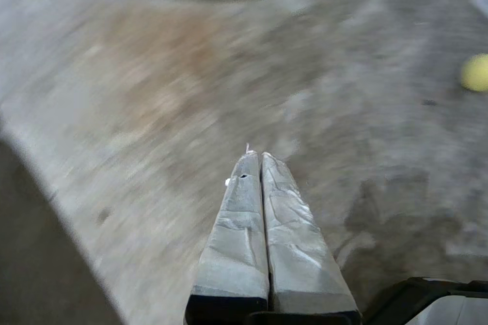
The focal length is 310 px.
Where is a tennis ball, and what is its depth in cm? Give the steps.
Location: (486, 69)
Endpoints: (485, 54), (485, 91)
Apparent span = 91 - 54 = 37 px
True span ≈ 6.8 cm
Distance from the camera = focal length · true span / apparent span = 310 · 6.8 / 37 = 57.0 cm
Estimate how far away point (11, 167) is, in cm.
63.3
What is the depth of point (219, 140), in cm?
62.5
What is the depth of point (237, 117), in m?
0.629
